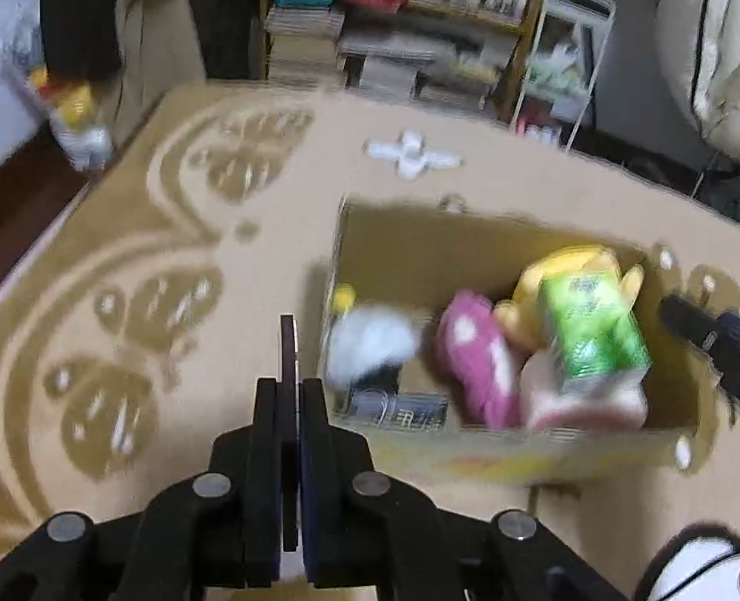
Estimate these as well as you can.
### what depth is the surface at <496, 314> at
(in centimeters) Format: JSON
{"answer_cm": 32.0}

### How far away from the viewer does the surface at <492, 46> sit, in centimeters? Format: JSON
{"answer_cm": 111.2}

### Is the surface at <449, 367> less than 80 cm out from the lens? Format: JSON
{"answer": true}

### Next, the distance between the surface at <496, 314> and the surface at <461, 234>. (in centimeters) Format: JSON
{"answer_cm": 6.0}

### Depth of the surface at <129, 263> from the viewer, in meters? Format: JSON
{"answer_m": 0.377}

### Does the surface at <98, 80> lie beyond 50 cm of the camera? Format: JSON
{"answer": true}

